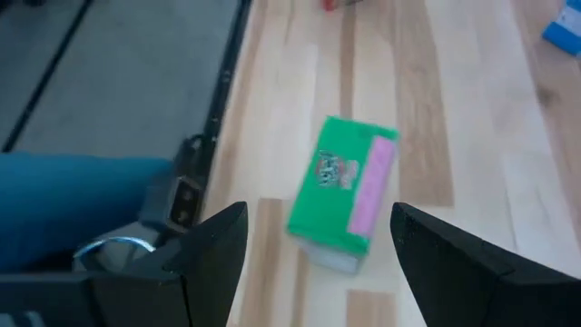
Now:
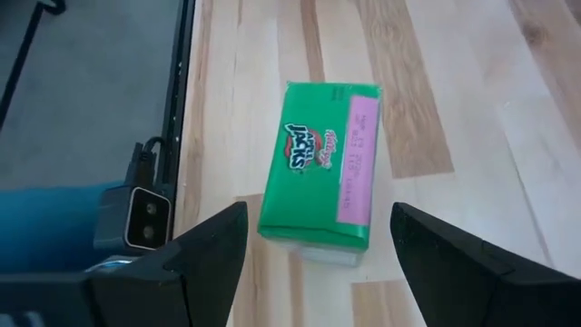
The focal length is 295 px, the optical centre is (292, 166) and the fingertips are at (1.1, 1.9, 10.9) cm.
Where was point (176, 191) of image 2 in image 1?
[207, 183]
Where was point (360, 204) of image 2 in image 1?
[368, 222]
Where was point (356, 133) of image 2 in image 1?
[374, 166]
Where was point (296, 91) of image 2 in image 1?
[330, 125]
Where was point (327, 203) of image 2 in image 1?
[341, 216]
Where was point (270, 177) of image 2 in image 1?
[301, 188]
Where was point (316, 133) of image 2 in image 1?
[341, 161]
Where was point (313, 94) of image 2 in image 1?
[343, 130]
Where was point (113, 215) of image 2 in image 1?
[159, 197]
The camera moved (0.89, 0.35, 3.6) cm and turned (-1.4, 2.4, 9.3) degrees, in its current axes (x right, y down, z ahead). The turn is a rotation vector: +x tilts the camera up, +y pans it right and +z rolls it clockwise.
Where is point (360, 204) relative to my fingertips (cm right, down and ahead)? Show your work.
Match in image 1: (368, 222)
Lens distortion: small
Corrected for the turn = (368, 222) rotated by (1.4, -2.4, -9.3) degrees = (362, 202)
Shift in x = 362 - 360 = 2 px, too small to triangulate
Depth ≈ 11.1 cm
Right of the camera = (x - centre x) * depth / focal length = (360 - 292) * 11.1 / 295 = 2.6 cm
Down from the camera = (y - centre y) * depth / focal length = (204 - 166) * 11.1 / 295 = 1.4 cm
From the fingertips = (right, down, depth) - fingertips = (2.6, 1.4, 11.1) - (1.1, 1.9, 10.9) = (1.5, -0.5, 0.2) cm
Between the fingers? yes
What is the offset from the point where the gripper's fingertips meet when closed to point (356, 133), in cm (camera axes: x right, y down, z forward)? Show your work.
Match in image 1: (374, 166)
Lens distortion: small
Corrected for the turn = (374, 166) rotated by (1.4, -2.4, -9.3) degrees = (359, 147)
Shift in y = 147 - 133 = 14 px
Pixels from centre = 147 - 166 = -19 px
Depth = (focal length * move down - pixels from centre * move ahead) / shift = (295 * 0.35 - (-19) * 3.6) / 14 = (103.25 - (-68.4)) / 14 = 171.65 / 14 = 12.3 cm
Right of the camera = (x - centre x) * depth / focal length = (356 - 292) * 12.3 / 295 = 2.7 cm
Down from the camera = (y - centre y) * depth / focal length = (133 - 166) * 12.3 / 295 = -1.4 cm
From the fingertips = (right, down, depth) - fingertips = (2.7, -1.4, 12.3) - (1.1, 1.9, 10.9) = (1.6, -3.3, 1.4) cm
Between the fingers? no
